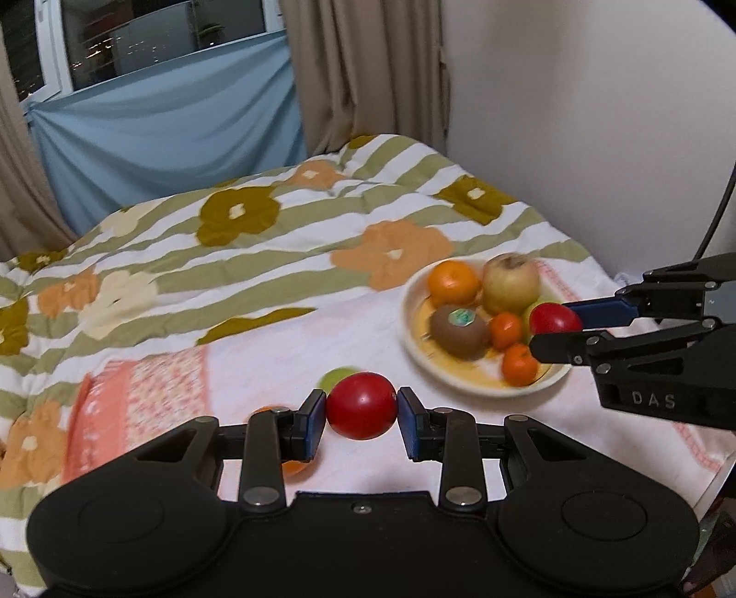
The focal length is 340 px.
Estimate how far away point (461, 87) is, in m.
1.126
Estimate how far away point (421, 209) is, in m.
0.856
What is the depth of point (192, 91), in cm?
102.4
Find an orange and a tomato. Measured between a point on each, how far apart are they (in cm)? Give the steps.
Orange: at (453, 283), depth ≈ 36.0 cm
Tomato: at (361, 403), depth ≈ 13.9 cm
Difference across the image ≈ 12.3 cm
Depth difference = 36.0 − 13.9 = 22.1 cm
Total distance = √(difference across the image² + depth difference²) = √(12.3² + 22.1²) = 25.3 cm
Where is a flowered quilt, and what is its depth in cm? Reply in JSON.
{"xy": [192, 268], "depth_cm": 76.2}
